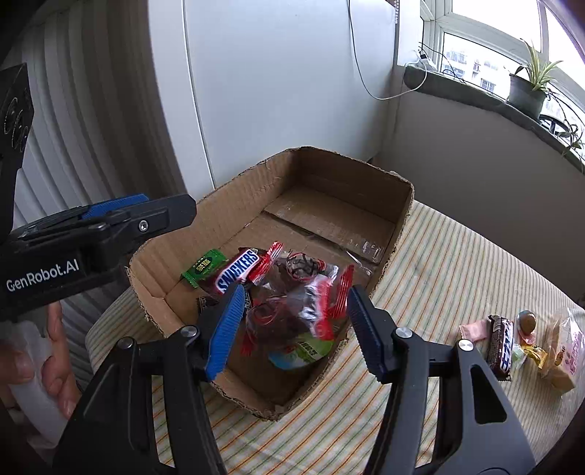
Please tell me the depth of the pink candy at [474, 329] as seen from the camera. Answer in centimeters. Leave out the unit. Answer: 15.2
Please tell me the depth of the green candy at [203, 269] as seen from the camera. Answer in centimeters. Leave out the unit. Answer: 20.7
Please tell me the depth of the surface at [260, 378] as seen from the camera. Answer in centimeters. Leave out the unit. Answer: 14.4
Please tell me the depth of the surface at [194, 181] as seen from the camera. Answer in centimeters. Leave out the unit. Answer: 23.5
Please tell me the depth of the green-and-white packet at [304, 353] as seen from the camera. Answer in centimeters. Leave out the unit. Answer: 13.2
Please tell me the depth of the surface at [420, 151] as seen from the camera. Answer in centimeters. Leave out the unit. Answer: 59.9
